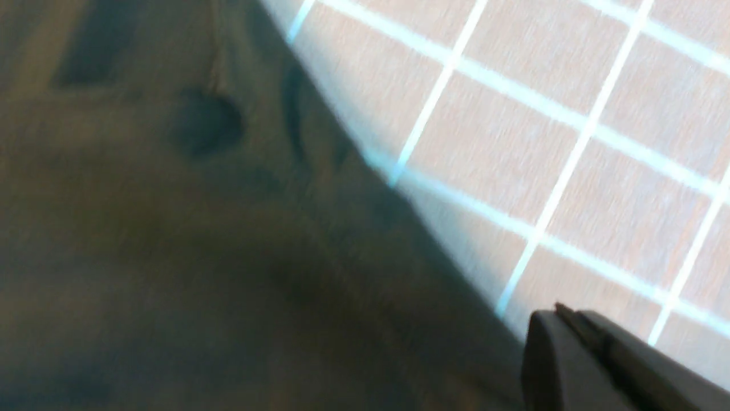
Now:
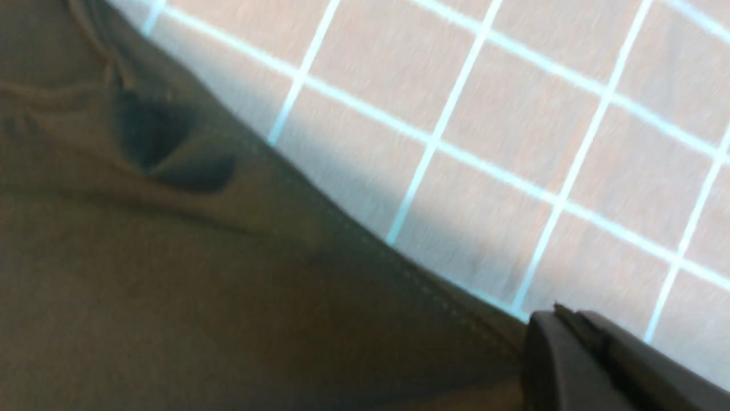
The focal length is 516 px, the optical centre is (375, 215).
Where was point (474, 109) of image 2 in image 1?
[629, 96]
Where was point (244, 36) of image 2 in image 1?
[404, 21]
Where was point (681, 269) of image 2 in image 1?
out of view
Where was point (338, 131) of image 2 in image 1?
[491, 114]
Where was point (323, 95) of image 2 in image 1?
[477, 78]
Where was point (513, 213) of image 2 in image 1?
[671, 205]
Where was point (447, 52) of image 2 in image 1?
[602, 39]
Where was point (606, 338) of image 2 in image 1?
on the gripper
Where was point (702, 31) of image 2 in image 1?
out of view
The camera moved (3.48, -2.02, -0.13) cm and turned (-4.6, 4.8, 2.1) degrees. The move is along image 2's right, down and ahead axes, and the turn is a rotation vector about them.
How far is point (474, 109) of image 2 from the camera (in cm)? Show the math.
Same point in image 1: (629, 96)
Lens distortion: small
Without the rotation = (629, 96) rotated by (4.6, -4.8, -2.1) degrees = (577, 48)
Shift in x = 577 - 474 = 103 px
Pixels from centre = 577 - 375 = 202 px
Depth = (focal length * move right - pixels from centre * move ahead) / shift = (516 * 3.48 - 202 * (-0.13)) / 103 = (1795.68 - (-26.26)) / 103 = 1821.94 / 103 = 17.7 cm
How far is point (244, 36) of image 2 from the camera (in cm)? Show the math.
Same point in image 1: (404, 21)
Lens distortion: small
Without the rotation = (404, 21) rotated by (4.6, -4.8, -2.1) degrees = (353, -28)
Shift in x = 353 - 244 = 109 px
Pixels from centre = 353 - 375 = -22 px
Depth = (focal length * move right - pixels from centre * move ahead) / shift = (516 * 3.48 - (-22) * (-0.13)) / 109 = (1795.68 - 2.86) / 109 = 1792.82 / 109 = 16.4 cm
